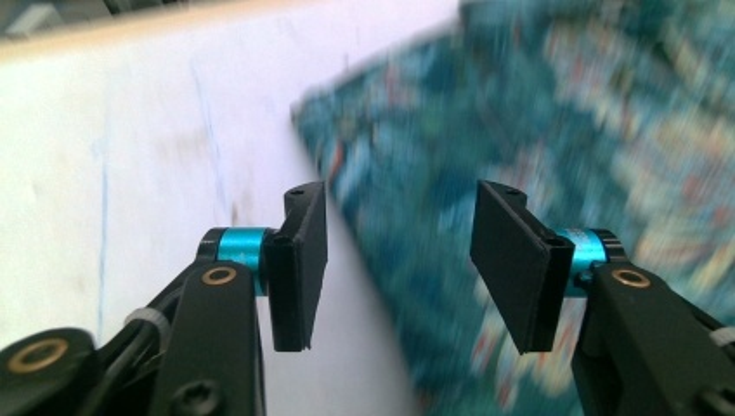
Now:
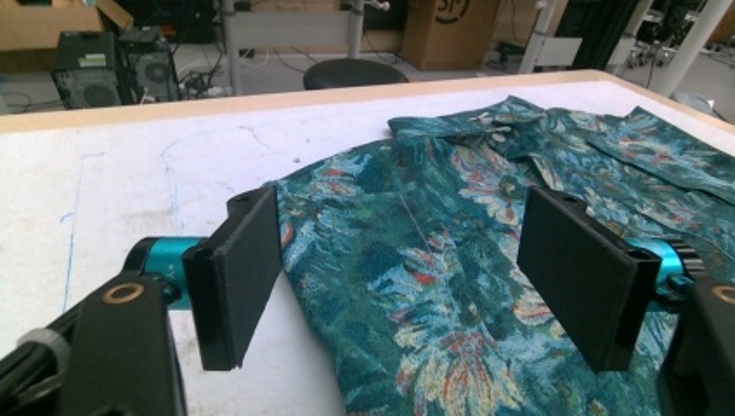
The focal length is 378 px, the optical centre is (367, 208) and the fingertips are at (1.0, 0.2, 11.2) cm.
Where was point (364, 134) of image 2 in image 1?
[426, 15]
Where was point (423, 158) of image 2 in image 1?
[506, 51]
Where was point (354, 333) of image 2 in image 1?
[421, 289]
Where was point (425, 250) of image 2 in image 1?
[514, 165]
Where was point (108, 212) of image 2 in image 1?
[140, 139]
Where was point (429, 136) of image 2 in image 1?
[514, 20]
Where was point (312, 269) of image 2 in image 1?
[369, 202]
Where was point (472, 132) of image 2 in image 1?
[572, 8]
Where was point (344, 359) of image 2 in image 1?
[406, 326]
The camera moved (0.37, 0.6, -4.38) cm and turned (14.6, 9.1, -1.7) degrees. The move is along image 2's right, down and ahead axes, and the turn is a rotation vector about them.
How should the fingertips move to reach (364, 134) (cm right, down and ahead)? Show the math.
Same point in image 1: (426, 15)
Lens distortion: small
Without the rotation = (426, 15) rotated by (-14.6, -9.1, 1.7) degrees = (367, 127)
Shift in y = 127 − 134 = -7 px, too small to triangulate
Depth by eye ≈ 34.3 cm
Right of the camera = (x − centre x) × depth / focal length = (364 − 367) × 34.3 / 378 = -0.3 cm
Down from the camera = (y − centre y) × depth / focal length = (134 − 208) × 34.3 / 378 = -6.7 cm
Offset = (right, down, depth) − fingertips = (-0.3, -6.7, 34.3) − (1.0, 0.2, 11.2) = (-1.3, -6.9, 23.1) cm
Between the fingers? no
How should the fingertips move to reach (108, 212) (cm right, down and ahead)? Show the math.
Same point in image 1: (140, 139)
Lens distortion: small
Without the rotation = (140, 139) rotated by (-14.6, -9.1, 1.7) degrees = (55, 226)
Shift in x = 55 − 108 = -53 px
Pixels from centre = 55 − 367 = -312 px
Depth = (focal length × move right − pixels from centre × move ahead) / shift = (378 × 0.37 − (-312) × (-4.38)) / (-53) = (139.86 − 1366.56) / (-53) = -1226.7 / (-53) = 23.1 cm
Right of the camera ≈ -16.0 cm
Down from the camera ≈ 0.3 cm
Offset = (right, down, depth) − fingertips = (-16.0, 0.3, 23.1) − (1.0, 0.2, 11.2) = (-17.0, 0.1, 11.9) cm
Between the fingers? no
